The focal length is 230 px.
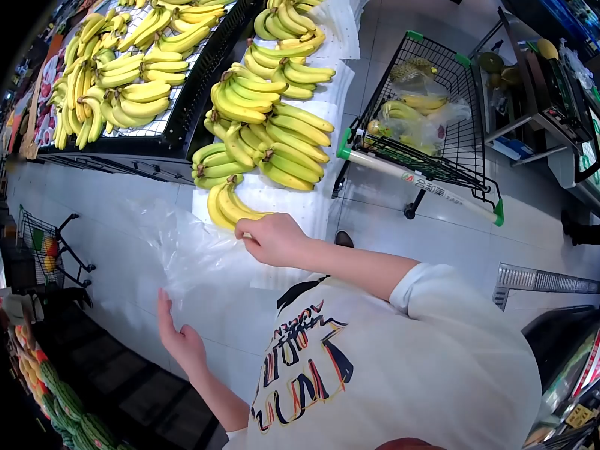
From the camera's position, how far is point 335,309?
34.3cm

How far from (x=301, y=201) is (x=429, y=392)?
667mm

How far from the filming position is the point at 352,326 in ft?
0.927

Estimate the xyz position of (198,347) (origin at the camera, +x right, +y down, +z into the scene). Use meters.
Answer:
(-0.186, 0.209, 0.336)

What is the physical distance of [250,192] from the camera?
2.556 feet

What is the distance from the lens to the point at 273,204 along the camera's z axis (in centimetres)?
76.8

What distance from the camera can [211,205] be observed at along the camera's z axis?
729 millimetres

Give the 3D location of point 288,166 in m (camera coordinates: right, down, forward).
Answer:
(-0.039, -0.181, 0.701)

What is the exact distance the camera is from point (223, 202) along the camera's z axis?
0.679 m

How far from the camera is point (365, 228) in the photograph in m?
1.466

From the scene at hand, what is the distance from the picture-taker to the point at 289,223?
1.241ft

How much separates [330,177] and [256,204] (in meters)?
0.271

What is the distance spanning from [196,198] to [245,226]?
522 millimetres

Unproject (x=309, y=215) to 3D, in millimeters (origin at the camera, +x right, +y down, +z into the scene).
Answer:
(30, -32, 748)

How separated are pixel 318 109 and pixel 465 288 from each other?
1.672m

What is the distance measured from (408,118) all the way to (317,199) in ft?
2.086

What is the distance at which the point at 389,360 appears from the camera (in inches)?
7.53
